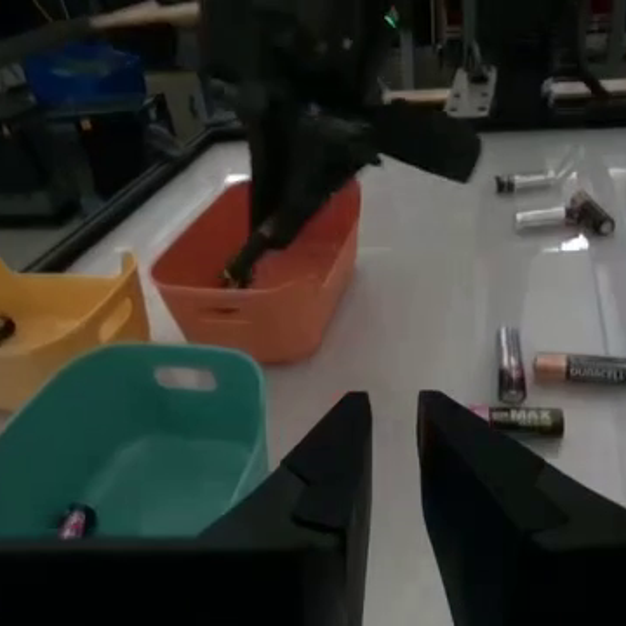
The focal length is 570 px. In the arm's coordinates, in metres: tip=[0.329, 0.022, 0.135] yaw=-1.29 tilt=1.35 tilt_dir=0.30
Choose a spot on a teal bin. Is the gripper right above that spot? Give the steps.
Teal bin: pixel (153, 426)
Spot straight below the gripper: below the picture
Gap right in the picture ≈ -0.118 m
Gap up in the picture ≈ 0.132 m
Picture right, in the arm's axes = (cos(yaw), sin(yaw)) = (cos(-1.29), sin(-1.29)) = (0.277, -0.961)
Picture up, in the arm's axes = (-sin(yaw), cos(yaw)) = (0.961, 0.277)
Move = gap right × picture right + gap up × picture up = -0.118 × (0.277, -0.961) + 0.132 × (0.961, 0.277) = (0.094, 0.150) m
Goal = tip + move = (0.329, 0.022) + (0.094, 0.150) = (0.423, 0.172) m
Length of the move = √(0.094² + 0.150²) = 0.177 m
Lined up (within 0.02 m)? 0.177 ≥ 0.02, so no
